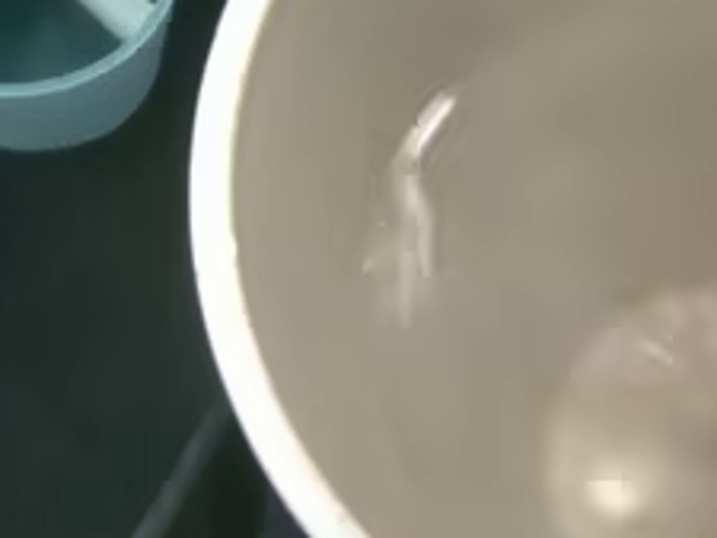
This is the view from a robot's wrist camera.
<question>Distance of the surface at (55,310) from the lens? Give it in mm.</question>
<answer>Around 323 mm.</answer>
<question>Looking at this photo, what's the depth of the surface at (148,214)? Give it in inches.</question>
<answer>Close to 13.0 in.</answer>
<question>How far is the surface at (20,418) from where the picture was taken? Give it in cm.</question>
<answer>Estimated at 31.9 cm.</answer>
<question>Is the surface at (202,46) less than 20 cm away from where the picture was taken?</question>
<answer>nope</answer>
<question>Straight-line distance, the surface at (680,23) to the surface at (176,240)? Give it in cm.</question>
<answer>My estimate is 23.3 cm.</answer>
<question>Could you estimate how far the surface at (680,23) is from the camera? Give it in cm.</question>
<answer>That's 11.5 cm.</answer>
